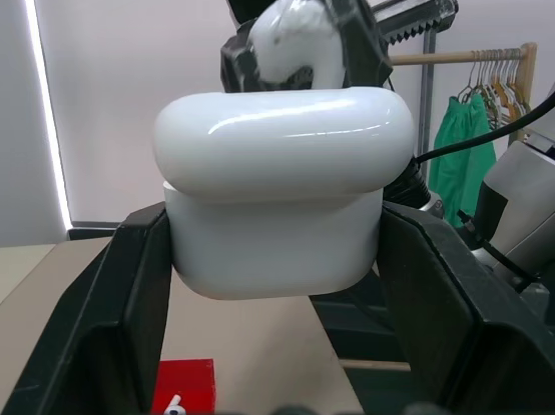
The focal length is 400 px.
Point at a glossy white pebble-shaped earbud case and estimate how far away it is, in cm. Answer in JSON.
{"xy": [275, 175], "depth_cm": 7.4}
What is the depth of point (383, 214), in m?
0.093
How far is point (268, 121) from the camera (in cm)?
7.2
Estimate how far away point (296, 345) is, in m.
0.376
